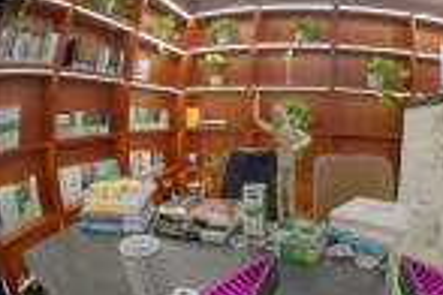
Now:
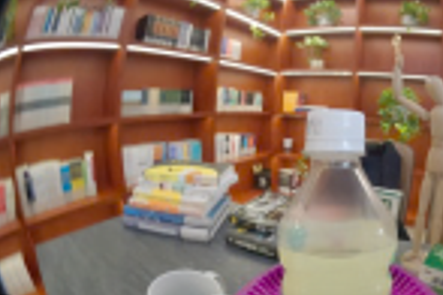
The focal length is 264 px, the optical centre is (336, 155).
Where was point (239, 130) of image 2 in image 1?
[149, 148]
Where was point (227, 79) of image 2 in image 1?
[137, 99]
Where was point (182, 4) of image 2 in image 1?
[103, 28]
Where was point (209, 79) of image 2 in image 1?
[123, 100]
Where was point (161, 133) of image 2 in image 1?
[86, 155]
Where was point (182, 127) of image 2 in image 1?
[102, 148]
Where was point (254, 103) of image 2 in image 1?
[161, 121]
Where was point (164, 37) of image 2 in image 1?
[87, 61]
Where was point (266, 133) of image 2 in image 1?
[173, 149]
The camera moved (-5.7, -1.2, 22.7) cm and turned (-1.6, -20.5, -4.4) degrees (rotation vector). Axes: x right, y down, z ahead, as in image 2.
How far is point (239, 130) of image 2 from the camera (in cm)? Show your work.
In image 1: (149, 148)
Lens distortion: too large to triangulate
Depth ≈ 245.0 cm
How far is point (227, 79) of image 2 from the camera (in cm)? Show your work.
In image 1: (137, 99)
Lens distortion: too large to triangulate
Depth ≈ 217.2 cm
